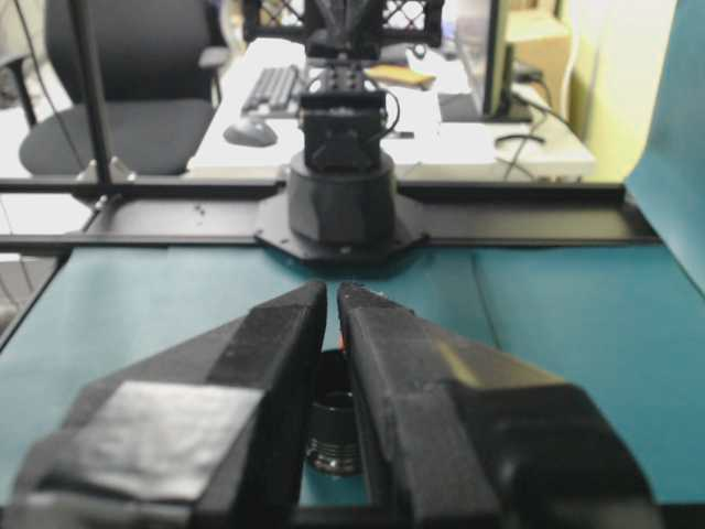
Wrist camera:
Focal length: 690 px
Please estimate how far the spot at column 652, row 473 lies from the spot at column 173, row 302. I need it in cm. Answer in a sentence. From the spot at column 652, row 473 to the spot at column 173, row 302 it is 45.2 cm.
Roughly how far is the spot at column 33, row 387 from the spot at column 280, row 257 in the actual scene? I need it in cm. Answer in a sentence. The spot at column 33, row 387 and the spot at column 280, row 257 are 29.1 cm apart.
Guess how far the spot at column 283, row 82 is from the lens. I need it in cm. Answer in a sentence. The spot at column 283, row 82 is at a depth of 144.1 cm.
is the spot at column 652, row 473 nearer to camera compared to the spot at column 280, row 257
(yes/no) yes
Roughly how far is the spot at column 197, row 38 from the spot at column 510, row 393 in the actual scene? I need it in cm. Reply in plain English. Straight-line distance, the spot at column 197, row 38 to the spot at column 510, row 393: 223.1 cm.
